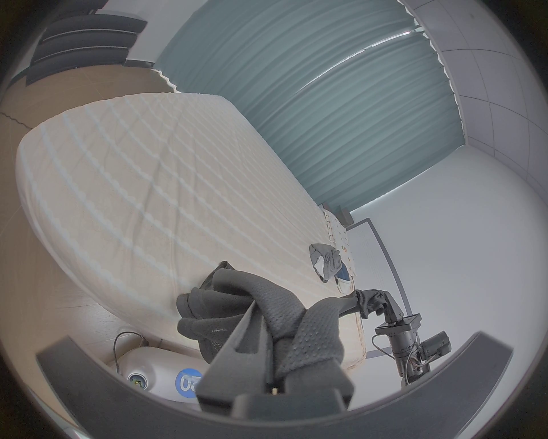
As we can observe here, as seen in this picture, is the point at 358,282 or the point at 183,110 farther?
the point at 358,282

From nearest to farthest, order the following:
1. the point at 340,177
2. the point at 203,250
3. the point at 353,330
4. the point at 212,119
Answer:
the point at 203,250 → the point at 212,119 → the point at 353,330 → the point at 340,177

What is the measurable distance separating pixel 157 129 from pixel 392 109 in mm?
2067

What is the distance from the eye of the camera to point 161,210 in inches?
11.77

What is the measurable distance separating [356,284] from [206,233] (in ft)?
4.801

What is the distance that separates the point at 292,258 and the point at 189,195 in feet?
1.638

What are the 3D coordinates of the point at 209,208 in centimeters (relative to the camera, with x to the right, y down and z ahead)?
(-19.2, -3.3, 42.5)

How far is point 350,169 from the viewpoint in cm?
165.4

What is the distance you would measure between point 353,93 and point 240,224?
1727 millimetres

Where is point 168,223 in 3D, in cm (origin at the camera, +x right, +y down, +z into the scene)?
(-24.5, 1.1, 30.3)

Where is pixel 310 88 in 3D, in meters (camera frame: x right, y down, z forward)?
(0.378, -1.316, 1.171)

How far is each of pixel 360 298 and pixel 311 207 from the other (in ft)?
3.976

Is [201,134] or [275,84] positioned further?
[275,84]

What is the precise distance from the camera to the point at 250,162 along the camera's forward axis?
31.89 inches

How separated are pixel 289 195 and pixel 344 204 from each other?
1.301 metres

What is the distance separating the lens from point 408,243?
1.135 m

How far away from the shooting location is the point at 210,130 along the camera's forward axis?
62.6 centimetres

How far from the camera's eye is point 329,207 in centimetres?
204.4

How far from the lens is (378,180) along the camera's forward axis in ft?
5.501

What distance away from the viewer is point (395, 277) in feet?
3.410

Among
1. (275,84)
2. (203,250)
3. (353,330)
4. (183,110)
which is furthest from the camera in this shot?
(275,84)

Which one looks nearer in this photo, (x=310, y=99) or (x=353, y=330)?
(x=353, y=330)

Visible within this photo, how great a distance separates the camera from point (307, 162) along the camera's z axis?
167.8 cm
